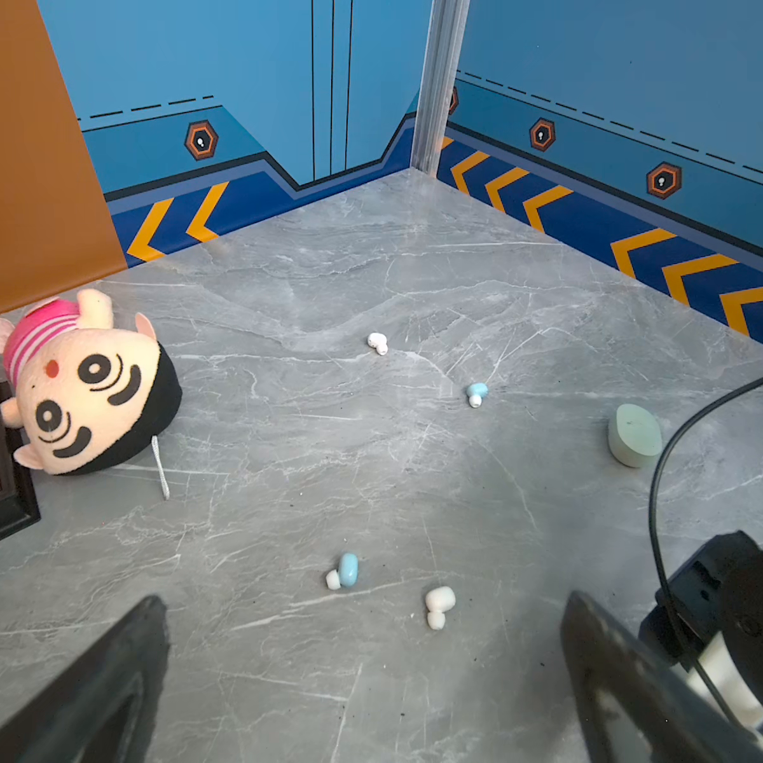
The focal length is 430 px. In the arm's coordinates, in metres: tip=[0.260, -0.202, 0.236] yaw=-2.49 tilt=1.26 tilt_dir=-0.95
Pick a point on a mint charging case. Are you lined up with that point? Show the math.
Mint charging case: pixel (632, 434)
Spot straight below the gripper: (328, 758)
Error right in the picture ~ 0.273 m
Error up in the picture ~ 0.213 m
Picture right, in the arm's axes = (cos(yaw), sin(yaw)) = (cos(-2.49), sin(-2.49)) = (-0.795, -0.606)
Picture up, in the arm's axes = (-sin(yaw), cos(yaw)) = (0.606, -0.795)
Move = error right * picture right + error up * picture up = 0.273 * (-0.795, -0.606) + 0.213 * (0.606, -0.795) = (-0.088, -0.335) m
New position = tip + move = (0.260, -0.202) + (-0.088, -0.335) = (0.172, -0.537) m
Length of the move = sqrt((-0.088)**2 + (-0.335)**2) = 0.346 m
Lined up (within 0.02 m)? 0.346 >= 0.02, so no
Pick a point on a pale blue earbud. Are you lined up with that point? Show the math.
Pale blue earbud: pixel (477, 393)
Spot straight below the gripper: (328, 758)
Error right in the picture ~ 0.138 m
Error up in the picture ~ 0.265 m
Picture right, in the arm's axes = (cos(yaw), sin(yaw)) = (cos(-2.49), sin(-2.49)) = (-0.795, -0.606)
Picture up, in the arm's axes = (-sin(yaw), cos(yaw)) = (0.606, -0.795)
Move = error right * picture right + error up * picture up = 0.138 * (-0.795, -0.606) + 0.265 * (0.606, -0.795) = (0.051, -0.294) m
New position = tip + move = (0.260, -0.202) + (0.051, -0.294) = (0.311, -0.496) m
Length of the move = sqrt(0.051**2 + (-0.294)**2) = 0.298 m
Lined up (within 0.02 m)? 0.298 >= 0.02, so no
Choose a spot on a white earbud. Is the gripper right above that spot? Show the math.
White earbud: pixel (376, 342)
Spot straight below the gripper: (328, 758)
Error right in the picture ~ 0.036 m
Error up in the picture ~ 0.331 m
Picture right, in the arm's axes = (cos(yaw), sin(yaw)) = (cos(-2.49), sin(-2.49)) = (-0.795, -0.606)
Picture up, in the arm's axes = (-sin(yaw), cos(yaw)) = (0.606, -0.795)
Move = error right * picture right + error up * picture up = 0.036 * (-0.795, -0.606) + 0.331 * (0.606, -0.795) = (0.172, -0.285) m
New position = tip + move = (0.260, -0.202) + (0.172, -0.285) = (0.432, -0.487) m
Length of the move = sqrt(0.172**2 + (-0.285)**2) = 0.333 m
Lined up (within 0.02 m)? 0.333 >= 0.02, so no
